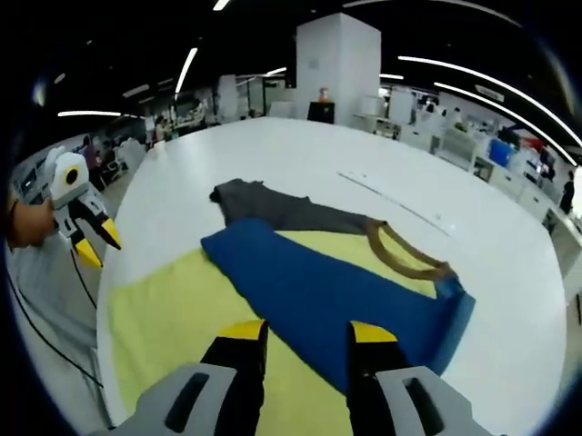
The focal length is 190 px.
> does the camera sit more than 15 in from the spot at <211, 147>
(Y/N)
Y
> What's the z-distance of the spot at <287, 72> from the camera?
Its depth is about 2.599 m.
